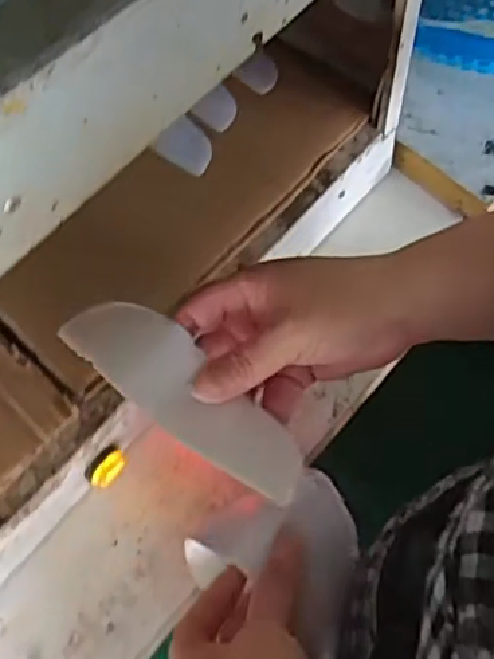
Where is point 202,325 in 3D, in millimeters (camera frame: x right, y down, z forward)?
(-23, -5, 397)

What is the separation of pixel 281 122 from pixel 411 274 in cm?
28.3

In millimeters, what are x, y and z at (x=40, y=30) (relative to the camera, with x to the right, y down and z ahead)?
(-75, -108, 257)

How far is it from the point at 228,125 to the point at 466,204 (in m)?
0.22

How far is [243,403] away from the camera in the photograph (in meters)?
0.39

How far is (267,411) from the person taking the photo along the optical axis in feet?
1.26

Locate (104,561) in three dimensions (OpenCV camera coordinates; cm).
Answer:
(-9.8, 15.3, 57.0)

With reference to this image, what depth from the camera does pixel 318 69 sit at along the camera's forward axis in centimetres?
60.7

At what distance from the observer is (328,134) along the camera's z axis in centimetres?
61.7

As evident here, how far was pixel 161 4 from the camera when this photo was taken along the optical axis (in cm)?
27.5

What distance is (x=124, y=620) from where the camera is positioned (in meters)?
0.56

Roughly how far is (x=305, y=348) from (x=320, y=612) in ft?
0.46

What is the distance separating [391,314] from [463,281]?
4.0 cm

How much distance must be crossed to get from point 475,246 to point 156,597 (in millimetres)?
334

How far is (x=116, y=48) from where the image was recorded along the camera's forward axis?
0.28 metres

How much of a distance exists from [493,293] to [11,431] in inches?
12.64

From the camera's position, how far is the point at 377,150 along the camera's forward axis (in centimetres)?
60.7

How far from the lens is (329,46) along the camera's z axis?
0.59 m
